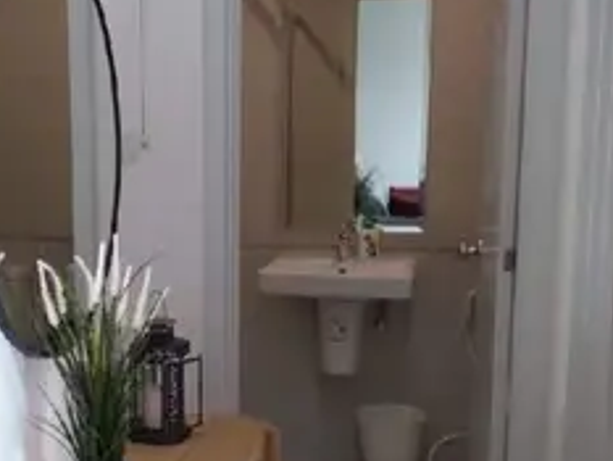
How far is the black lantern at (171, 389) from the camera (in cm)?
235.0
